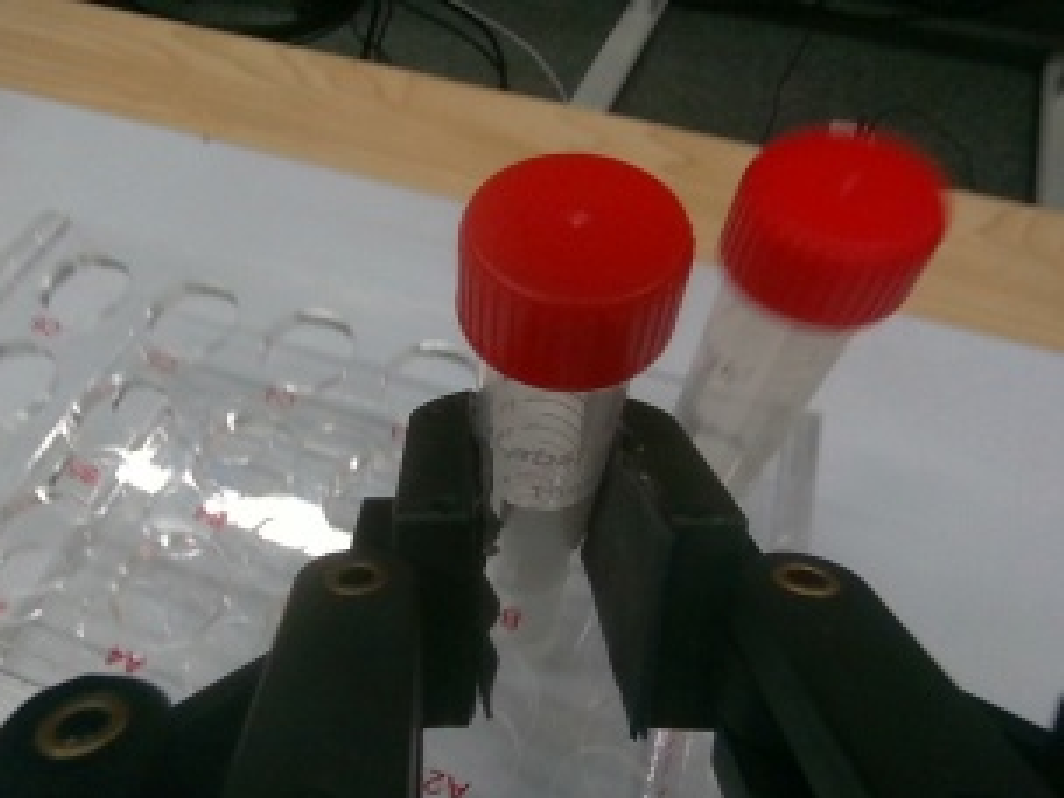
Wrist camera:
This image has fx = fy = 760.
Q1. Grasp planning: width of the red cap located at column 579, row 232? A rough figure will do. Tell me briefly.
A1. Looks like 15 millimetres.

Q2. What depth does the camera see the red cap located at column 579, row 232 at? A rough figure will do. Tell me briefly.
A2. About 51 millimetres.

